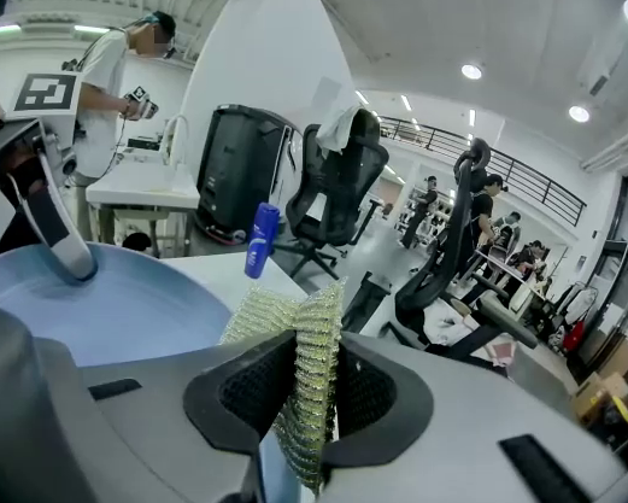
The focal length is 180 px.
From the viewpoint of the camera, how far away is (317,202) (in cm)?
106.2

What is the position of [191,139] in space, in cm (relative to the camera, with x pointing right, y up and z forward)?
(-97.4, 88.0, 112.9)

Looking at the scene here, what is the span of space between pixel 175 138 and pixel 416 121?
6328mm

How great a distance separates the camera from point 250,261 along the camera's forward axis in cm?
41.1

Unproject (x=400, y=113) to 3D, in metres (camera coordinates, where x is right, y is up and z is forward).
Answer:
(2.789, 4.357, 4.616)

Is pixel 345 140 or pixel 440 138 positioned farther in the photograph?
pixel 440 138

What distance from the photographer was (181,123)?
3.331 ft

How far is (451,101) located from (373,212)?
5.893 meters

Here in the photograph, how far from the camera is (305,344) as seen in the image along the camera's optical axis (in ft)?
0.276

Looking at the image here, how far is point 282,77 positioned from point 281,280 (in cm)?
205.5

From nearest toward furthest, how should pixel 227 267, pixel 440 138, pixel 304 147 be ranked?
pixel 227 267, pixel 304 147, pixel 440 138

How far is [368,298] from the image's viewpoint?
264 mm

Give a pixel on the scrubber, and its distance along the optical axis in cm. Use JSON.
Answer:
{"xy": [305, 376], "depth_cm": 7.9}

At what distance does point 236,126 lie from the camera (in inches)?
41.24

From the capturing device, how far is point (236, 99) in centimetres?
120.9

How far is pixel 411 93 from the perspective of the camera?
408.1 centimetres

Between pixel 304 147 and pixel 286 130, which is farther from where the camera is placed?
pixel 286 130

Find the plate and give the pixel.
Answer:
[123, 304]

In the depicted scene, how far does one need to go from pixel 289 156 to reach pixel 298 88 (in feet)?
3.289
